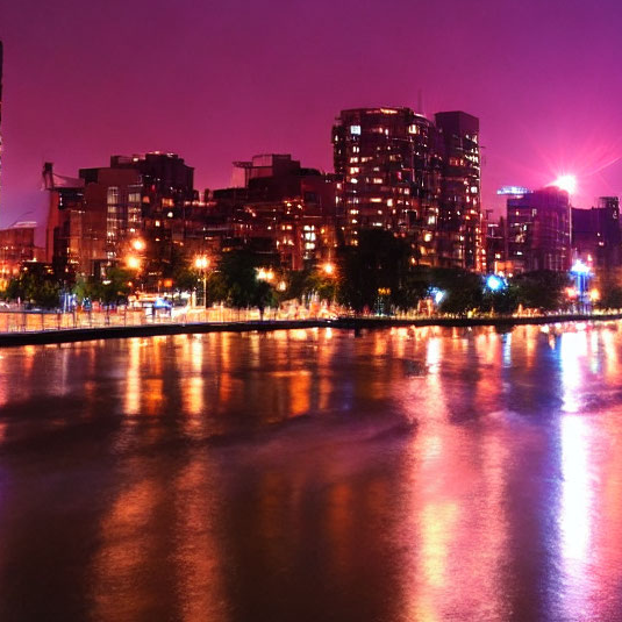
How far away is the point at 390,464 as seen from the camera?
13411mm

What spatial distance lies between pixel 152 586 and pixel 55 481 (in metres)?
4.85

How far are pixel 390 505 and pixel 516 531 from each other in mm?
1698

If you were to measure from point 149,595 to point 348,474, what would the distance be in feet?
18.2

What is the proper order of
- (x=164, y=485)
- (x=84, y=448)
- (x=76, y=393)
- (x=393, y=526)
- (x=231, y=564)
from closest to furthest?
(x=231, y=564), (x=393, y=526), (x=164, y=485), (x=84, y=448), (x=76, y=393)

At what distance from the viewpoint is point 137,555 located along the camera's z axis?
8.57 meters

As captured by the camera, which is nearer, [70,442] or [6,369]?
[70,442]

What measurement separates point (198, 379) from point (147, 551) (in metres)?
18.6

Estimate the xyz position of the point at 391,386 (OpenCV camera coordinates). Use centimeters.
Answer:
(219, 207, 2543)

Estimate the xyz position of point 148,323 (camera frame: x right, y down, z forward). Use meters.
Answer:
(-11.02, 0.88, 62.87)

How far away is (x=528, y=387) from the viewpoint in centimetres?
2542

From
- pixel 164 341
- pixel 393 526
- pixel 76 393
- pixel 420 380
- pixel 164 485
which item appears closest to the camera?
pixel 393 526

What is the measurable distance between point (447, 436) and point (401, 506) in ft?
18.3

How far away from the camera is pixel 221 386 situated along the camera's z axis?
2518 cm

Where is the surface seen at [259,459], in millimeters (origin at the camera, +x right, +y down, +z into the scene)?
(-756, 2202, 13728)

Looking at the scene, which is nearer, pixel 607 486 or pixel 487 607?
pixel 487 607

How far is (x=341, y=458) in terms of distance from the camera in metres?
13.9

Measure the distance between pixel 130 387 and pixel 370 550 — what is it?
1662cm

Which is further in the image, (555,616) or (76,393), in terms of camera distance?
(76,393)

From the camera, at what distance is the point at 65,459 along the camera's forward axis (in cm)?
1363

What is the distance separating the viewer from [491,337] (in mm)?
60059

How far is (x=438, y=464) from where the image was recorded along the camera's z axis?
43.9 ft

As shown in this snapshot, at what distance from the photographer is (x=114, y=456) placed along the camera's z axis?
14.0m
